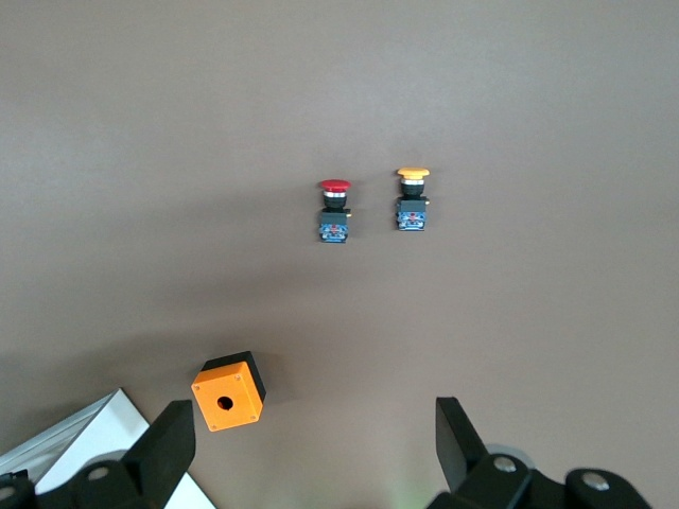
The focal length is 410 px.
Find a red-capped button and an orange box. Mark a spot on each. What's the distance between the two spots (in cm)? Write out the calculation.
Red-capped button: at (333, 186), depth ≈ 50.9 cm
Orange box: at (229, 391), depth ≈ 55.1 cm
Gap in the image plane ≈ 30.4 cm
Depth gap = 55.1 − 50.9 = 4.2 cm
Straight-line distance = √(gap in the image plane² + depth gap²) = √(30.4² + 4.2²) = 30.7 cm
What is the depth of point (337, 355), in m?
0.602
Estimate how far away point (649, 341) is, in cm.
59.2
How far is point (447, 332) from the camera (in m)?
0.590
